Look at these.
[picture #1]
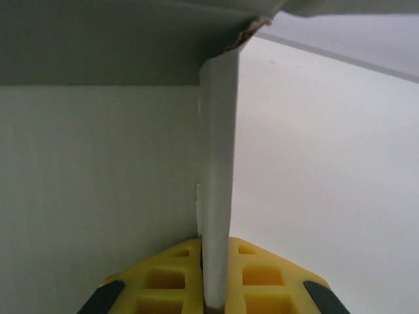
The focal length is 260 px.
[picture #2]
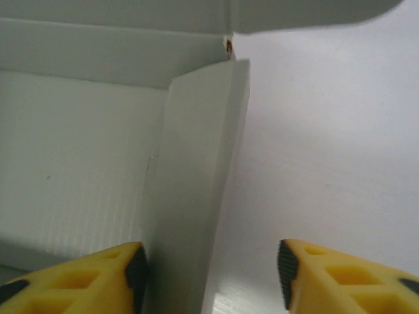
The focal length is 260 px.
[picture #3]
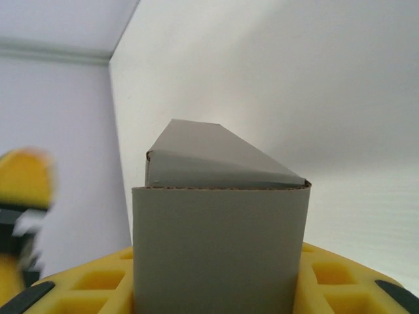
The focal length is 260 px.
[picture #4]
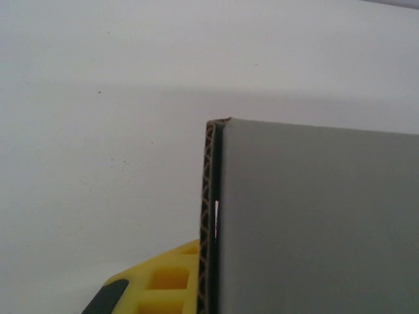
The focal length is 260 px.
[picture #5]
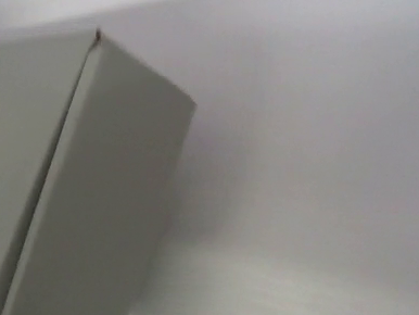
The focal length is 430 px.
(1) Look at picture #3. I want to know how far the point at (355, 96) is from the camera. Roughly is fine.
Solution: 180 millimetres
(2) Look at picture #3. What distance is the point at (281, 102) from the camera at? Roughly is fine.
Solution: 235 millimetres
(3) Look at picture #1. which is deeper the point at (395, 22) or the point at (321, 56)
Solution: The point at (321, 56)
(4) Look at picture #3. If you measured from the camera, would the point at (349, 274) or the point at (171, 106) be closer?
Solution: The point at (349, 274)
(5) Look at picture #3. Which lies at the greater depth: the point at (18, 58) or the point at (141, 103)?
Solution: The point at (18, 58)
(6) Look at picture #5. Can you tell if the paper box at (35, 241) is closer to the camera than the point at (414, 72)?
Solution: Yes
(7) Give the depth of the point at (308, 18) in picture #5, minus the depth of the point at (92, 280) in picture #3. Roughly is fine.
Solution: 106 millimetres
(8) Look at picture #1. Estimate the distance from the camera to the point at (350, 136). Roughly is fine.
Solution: 341 millimetres
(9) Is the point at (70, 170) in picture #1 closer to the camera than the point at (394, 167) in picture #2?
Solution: Yes
